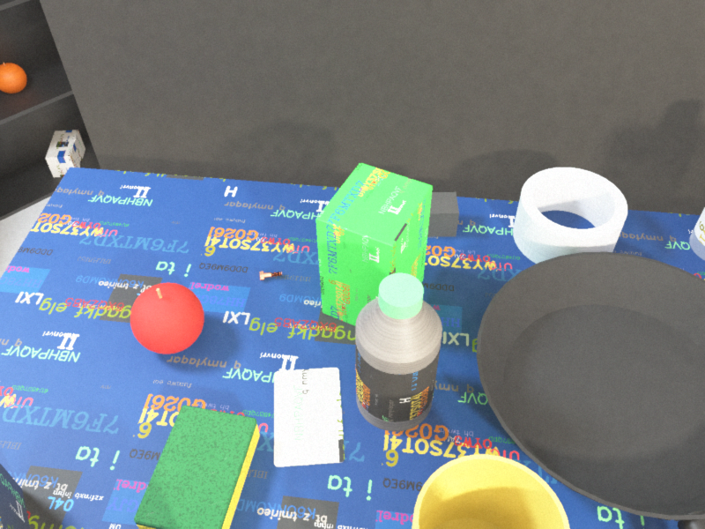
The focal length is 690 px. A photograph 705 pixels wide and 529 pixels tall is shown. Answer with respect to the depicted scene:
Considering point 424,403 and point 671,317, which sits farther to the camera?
point 671,317

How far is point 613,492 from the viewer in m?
0.503

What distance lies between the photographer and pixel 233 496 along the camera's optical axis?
1.611 ft

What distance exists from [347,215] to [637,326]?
27.9 cm

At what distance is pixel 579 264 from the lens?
60.9 centimetres

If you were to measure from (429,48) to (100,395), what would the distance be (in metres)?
0.447

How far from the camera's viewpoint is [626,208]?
0.641 metres

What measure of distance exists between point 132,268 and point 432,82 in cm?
35.5

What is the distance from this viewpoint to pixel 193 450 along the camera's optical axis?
0.507 metres

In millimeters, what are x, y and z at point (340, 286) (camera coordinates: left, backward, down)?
(10, -582, 19)

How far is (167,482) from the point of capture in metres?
0.490

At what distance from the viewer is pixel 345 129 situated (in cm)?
77.1

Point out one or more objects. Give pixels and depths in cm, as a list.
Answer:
- bottle (397, 354): 47.1 cm
- card (307, 418): 55.0 cm
- box (370, 238): 52.1 cm

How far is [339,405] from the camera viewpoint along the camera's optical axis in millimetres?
558

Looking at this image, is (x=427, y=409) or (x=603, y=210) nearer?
(x=427, y=409)

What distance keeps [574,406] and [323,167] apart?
409 mm

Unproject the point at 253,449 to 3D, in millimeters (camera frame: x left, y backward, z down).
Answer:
(76, -526, 141)

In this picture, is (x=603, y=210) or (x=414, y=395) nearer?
(x=414, y=395)
